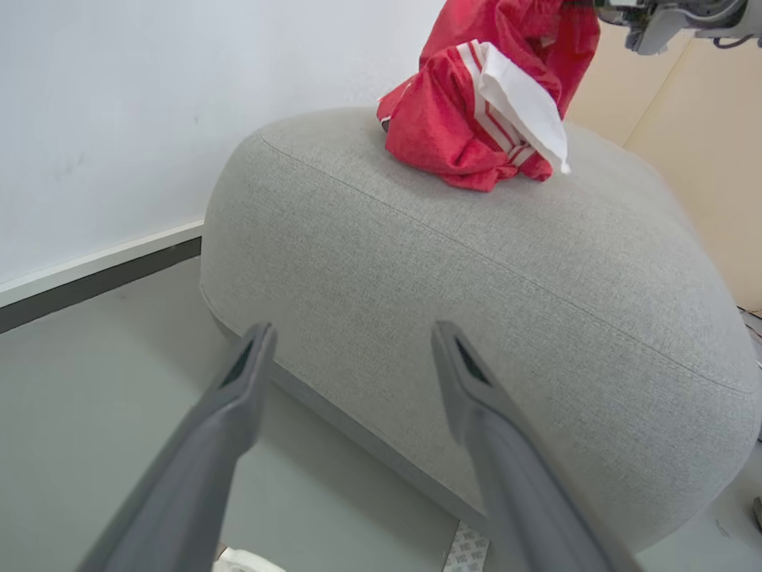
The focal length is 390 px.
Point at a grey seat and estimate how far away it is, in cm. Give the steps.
Pixel: (355, 251)
Edge pixels: (265, 127), (734, 476)
Size in pixels = sqrt((734 - 265)^2 + (476 - 127)^2) = 585 px
Physical size: about 51.2 cm
Depth = focal length * physical size / size in pixels = 390 * 51.2 / 585 = 34.1 cm
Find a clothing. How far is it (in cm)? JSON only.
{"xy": [451, 136], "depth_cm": 32.8}
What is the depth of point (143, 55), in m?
0.466
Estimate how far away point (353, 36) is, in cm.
77.7
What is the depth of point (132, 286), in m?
0.629
